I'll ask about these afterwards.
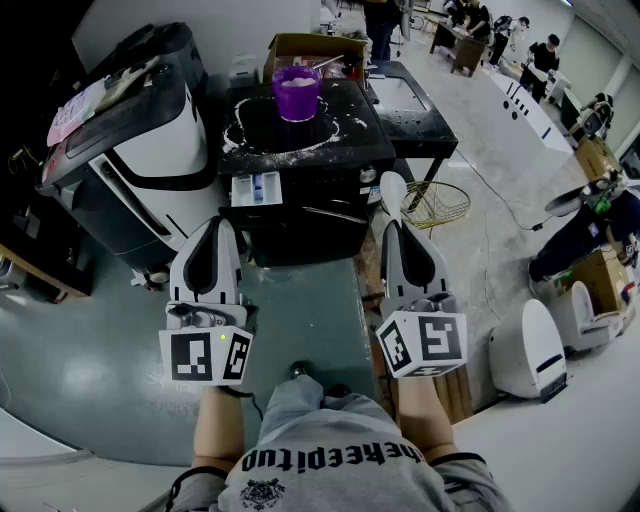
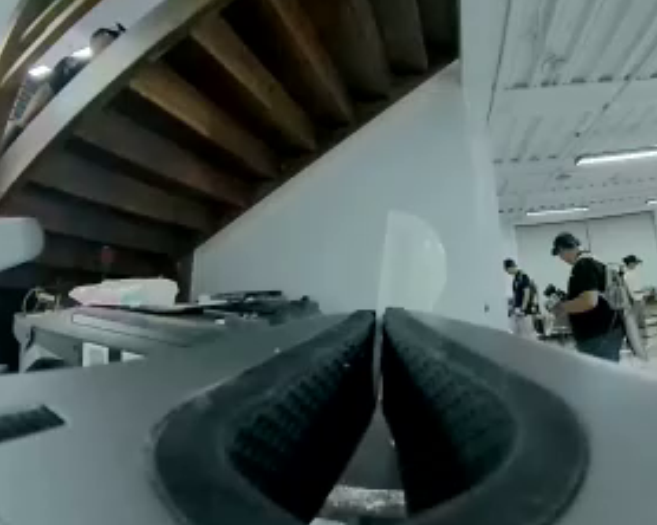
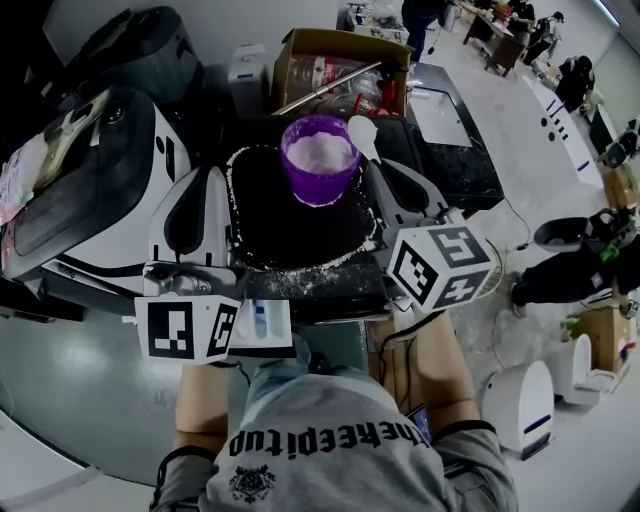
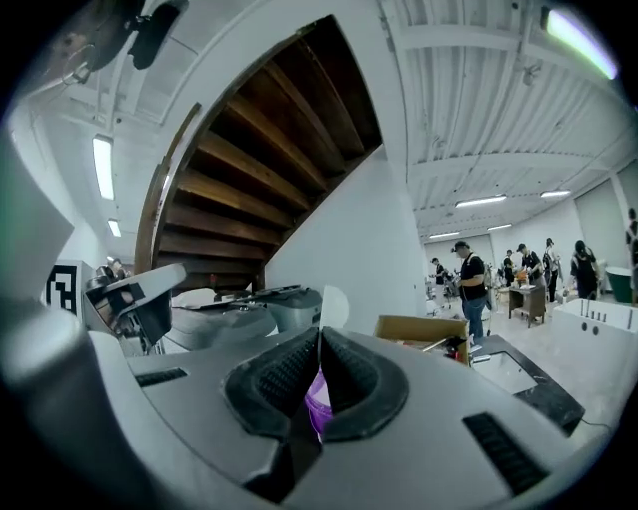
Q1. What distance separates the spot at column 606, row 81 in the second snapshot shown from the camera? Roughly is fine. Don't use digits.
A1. seven feet

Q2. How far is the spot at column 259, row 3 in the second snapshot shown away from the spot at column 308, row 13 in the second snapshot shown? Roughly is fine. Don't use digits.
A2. one foot

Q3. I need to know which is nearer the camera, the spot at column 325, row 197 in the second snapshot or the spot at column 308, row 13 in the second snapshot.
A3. the spot at column 308, row 13 in the second snapshot

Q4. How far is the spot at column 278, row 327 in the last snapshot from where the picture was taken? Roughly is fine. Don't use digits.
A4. three feet

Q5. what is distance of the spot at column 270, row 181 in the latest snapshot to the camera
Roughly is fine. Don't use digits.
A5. four feet

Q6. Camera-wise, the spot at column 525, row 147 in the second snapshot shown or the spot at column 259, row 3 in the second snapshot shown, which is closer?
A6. the spot at column 259, row 3 in the second snapshot shown

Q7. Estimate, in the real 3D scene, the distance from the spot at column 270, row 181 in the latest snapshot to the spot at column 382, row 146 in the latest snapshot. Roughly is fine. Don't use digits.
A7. four feet

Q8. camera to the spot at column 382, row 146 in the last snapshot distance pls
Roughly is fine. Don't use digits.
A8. four feet

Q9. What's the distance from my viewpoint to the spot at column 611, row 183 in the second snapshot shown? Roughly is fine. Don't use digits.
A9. twelve feet

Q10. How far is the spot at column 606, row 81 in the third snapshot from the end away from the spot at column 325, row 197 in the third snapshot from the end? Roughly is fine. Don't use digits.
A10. eight feet

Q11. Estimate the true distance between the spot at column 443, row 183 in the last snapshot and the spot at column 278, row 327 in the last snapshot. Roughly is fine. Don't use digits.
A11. eleven feet

